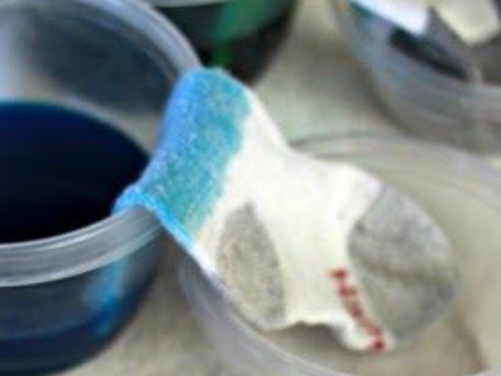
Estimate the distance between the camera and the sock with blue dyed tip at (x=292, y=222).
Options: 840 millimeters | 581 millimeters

581 millimeters

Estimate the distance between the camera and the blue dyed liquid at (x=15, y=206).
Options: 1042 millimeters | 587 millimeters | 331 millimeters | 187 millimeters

587 millimeters

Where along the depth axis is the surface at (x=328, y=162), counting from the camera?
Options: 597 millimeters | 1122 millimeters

597 millimeters

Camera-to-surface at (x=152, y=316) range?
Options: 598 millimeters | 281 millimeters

598 millimeters

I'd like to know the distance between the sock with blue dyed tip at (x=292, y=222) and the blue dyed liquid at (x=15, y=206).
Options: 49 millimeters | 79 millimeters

79 millimeters

